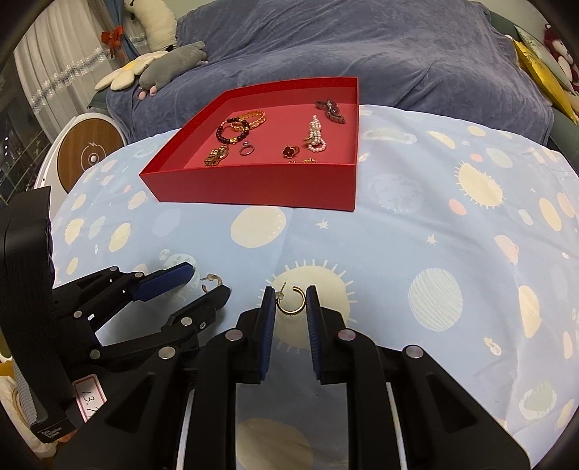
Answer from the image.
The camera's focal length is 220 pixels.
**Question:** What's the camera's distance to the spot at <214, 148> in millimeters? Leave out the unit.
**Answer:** 301

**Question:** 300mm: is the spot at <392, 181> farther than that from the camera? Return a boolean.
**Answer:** False

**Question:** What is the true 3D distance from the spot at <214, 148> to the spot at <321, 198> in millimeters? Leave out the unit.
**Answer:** 207

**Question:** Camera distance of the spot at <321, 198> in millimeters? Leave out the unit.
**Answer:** 182

